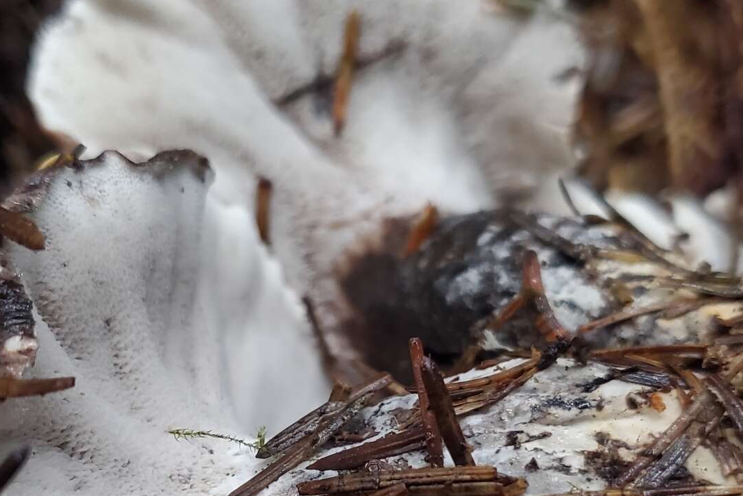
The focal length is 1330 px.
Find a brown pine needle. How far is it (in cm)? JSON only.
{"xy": [347, 71], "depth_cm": 17.1}
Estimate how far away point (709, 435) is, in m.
0.12
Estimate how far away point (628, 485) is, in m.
0.12
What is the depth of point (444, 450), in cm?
12.5
